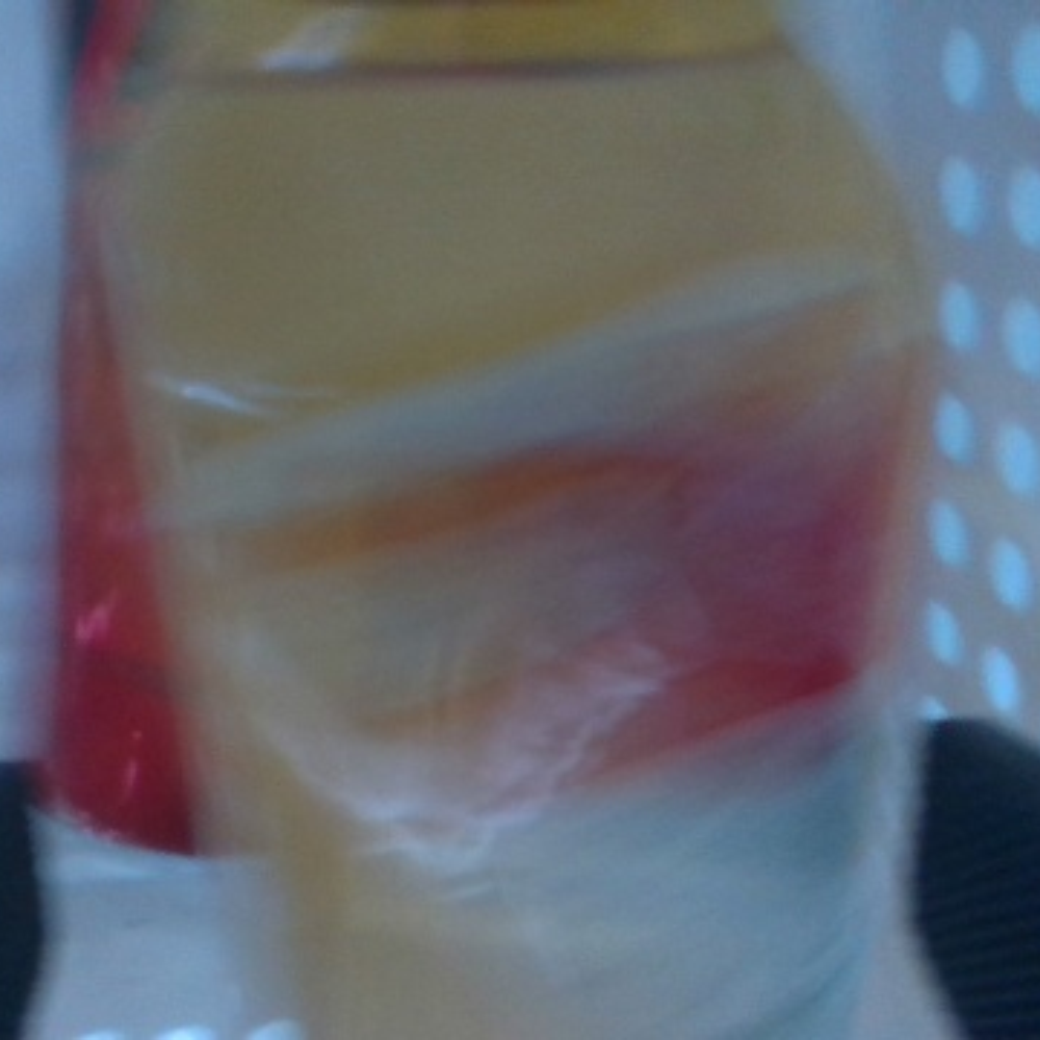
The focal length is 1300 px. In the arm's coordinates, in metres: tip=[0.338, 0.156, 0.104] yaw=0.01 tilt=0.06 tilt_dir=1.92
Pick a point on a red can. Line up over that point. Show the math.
Red can: at (119, 637)
Where the gripper would land: (458, 480)
Error right in the image: about -0.058 m
Error up in the image: about -0.022 m
Image right, in the arm's axes = (cos(yaw), sin(yaw)) = (cos(0.01), sin(0.01)) = (1.000, 0.010)
Image up, in the arm's axes = (-sin(yaw), cos(yaw)) = (-0.010, 1.000)
Move = error right * image right + error up * image up = -0.058 * (1.000, 0.010) + (-0.022) * (-0.010, 1.000) = (-0.058, -0.023) m
New position = tip + move = (0.338, 0.156) + (-0.058, -0.023) = (0.280, 0.133) m
Distance to move = sqrt((-0.058)^2 + (-0.023)^2) = 0.062 m
Already lined up (within 0.02 m)? 0.062 >= 0.02, so no
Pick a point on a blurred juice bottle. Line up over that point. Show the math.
Blurred juice bottle: at (504, 495)
Where the gripper would land: (458, 480)
Error right in the image: about 0.008 m
Error up in the image: about -0.003 m
Image right, in the arm's axes = (cos(yaw), sin(yaw)) = (cos(0.01), sin(0.01)) = (1.000, 0.010)
Image up, in the arm's axes = (-sin(yaw), cos(yaw)) = (-0.010, 1.000)
Move = error right * image right + error up * image up = 0.008 * (1.000, 0.010) + (-0.003) * (-0.010, 1.000) = (0.008, -0.003) m
New position = tip + move = (0.338, 0.156) + (0.008, -0.003) = (0.346, 0.153) m
Distance to move = sqrt(0.008^2 + (-0.003)^2) = 0.009 m
Already lined up (within 0.02 m)? 0.009 < 0.02, so yes
